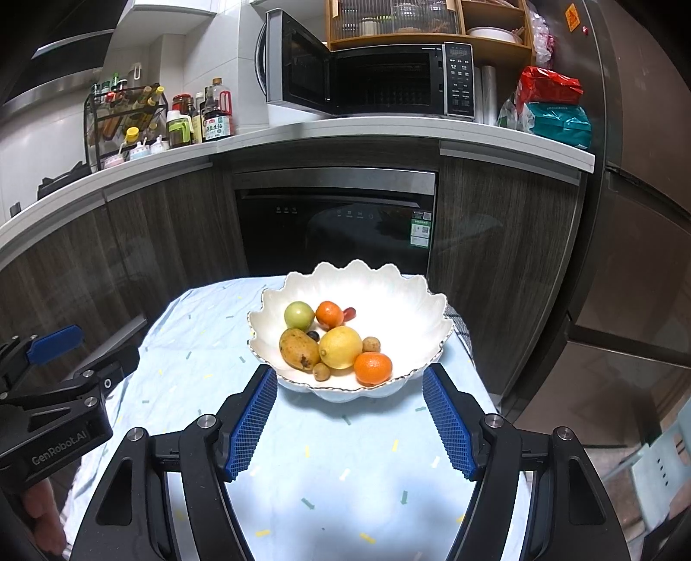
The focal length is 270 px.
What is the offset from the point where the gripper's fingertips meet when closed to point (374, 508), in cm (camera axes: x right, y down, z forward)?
(2.3, 16.5, 6.8)

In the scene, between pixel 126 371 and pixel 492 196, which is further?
pixel 492 196

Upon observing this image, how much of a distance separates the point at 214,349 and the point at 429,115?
780 millimetres

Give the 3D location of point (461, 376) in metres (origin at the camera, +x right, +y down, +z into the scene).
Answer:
(0.151, 0.106, 0.326)

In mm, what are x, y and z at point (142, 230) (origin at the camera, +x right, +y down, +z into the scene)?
(-519, -170, 506)

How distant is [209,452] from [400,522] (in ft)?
0.73

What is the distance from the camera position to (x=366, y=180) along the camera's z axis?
0.55 metres

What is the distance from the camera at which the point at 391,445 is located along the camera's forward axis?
0.26 metres

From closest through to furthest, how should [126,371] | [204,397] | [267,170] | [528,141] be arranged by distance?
[126,371]
[204,397]
[528,141]
[267,170]

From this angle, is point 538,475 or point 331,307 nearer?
point 538,475

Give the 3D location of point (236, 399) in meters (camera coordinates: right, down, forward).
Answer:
(-0.042, 0.038, 0.088)

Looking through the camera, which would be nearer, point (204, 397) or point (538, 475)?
point (538, 475)

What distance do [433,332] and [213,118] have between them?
0.88 meters

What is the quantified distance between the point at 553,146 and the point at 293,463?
63.6 cm

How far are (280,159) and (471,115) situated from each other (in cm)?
51.5

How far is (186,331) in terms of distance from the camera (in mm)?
418

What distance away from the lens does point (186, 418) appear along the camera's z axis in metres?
0.28

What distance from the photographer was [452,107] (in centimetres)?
52.8

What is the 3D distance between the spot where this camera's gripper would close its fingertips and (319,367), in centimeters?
20.8

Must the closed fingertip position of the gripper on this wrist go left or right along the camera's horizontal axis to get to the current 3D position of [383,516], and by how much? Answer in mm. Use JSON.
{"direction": "right", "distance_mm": 31}

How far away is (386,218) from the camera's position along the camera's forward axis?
1.924 feet

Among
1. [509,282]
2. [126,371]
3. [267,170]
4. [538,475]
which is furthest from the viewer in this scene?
[267,170]

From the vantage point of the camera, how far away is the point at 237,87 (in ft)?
2.10

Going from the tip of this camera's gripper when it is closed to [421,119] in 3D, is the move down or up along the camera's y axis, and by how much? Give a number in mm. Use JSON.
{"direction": "up", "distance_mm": 375}

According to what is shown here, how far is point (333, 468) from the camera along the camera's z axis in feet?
0.78

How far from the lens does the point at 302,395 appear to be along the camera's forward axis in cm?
32.4

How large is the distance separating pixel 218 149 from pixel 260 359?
2.178 feet
